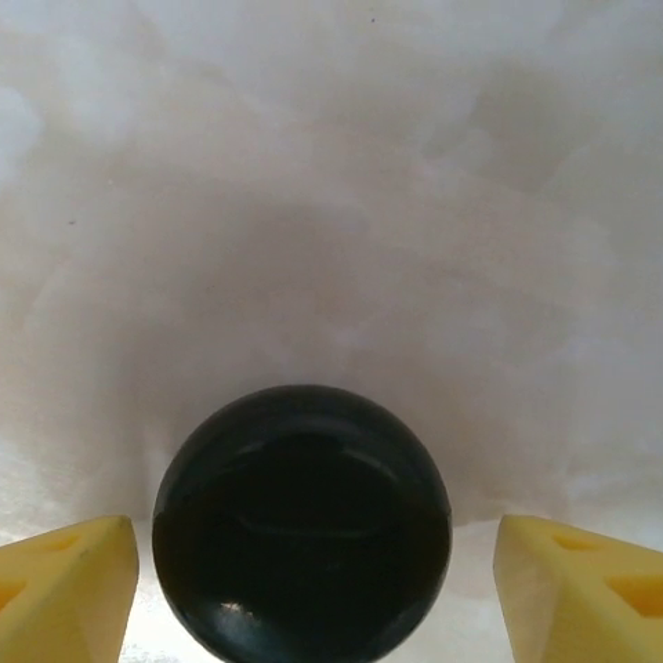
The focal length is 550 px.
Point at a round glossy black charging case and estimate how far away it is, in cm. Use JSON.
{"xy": [301, 525], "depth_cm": 8.3}
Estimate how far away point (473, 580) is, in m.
0.107
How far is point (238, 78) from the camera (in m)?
0.093
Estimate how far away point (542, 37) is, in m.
0.095
